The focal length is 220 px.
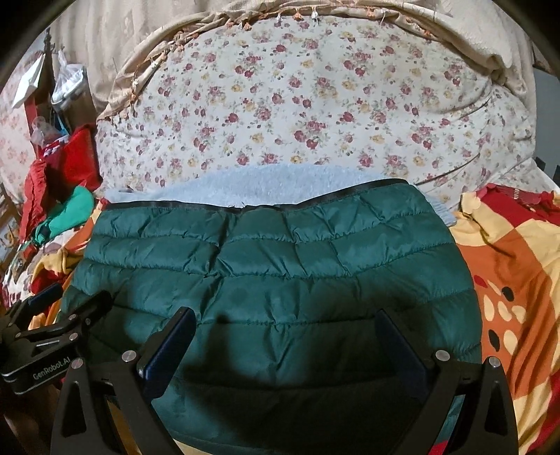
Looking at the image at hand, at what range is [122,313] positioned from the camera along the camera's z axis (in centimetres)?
13.9

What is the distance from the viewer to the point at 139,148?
1.699 feet

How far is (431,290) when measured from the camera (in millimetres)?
129

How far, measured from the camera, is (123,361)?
0.06m

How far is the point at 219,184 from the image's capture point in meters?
0.43

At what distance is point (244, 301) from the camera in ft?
0.47

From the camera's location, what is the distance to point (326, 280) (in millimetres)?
164

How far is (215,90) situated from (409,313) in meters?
0.57

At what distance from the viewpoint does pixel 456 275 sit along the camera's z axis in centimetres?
13.0

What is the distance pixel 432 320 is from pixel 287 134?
1.389 feet

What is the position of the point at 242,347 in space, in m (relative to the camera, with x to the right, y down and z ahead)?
(-0.024, 0.062, 0.122)

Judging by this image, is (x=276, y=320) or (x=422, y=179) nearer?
(x=276, y=320)

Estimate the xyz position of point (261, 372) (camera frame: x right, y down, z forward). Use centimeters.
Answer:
(-1.2, 7.3, 11.2)

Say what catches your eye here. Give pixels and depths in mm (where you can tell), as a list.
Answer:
- pale blue fleece garment [280,185]: 394 mm
- red-and-yellow patterned blanket [508,280]

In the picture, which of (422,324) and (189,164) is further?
(189,164)

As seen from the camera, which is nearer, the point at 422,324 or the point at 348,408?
the point at 348,408

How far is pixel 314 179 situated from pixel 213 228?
24.7cm

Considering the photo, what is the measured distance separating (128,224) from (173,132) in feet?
1.34
